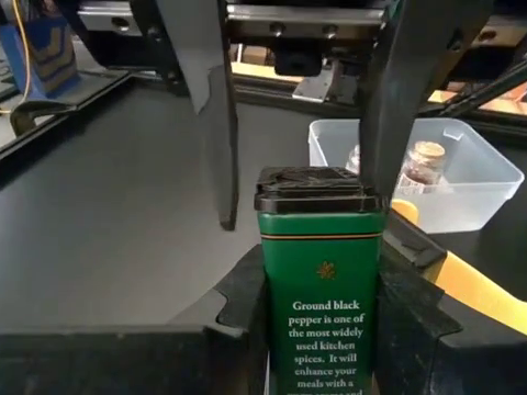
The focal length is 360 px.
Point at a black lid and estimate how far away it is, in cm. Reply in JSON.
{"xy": [296, 190], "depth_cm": 7.8}
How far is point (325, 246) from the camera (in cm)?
7.8
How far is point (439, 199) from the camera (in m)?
0.330
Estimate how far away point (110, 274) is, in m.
0.302
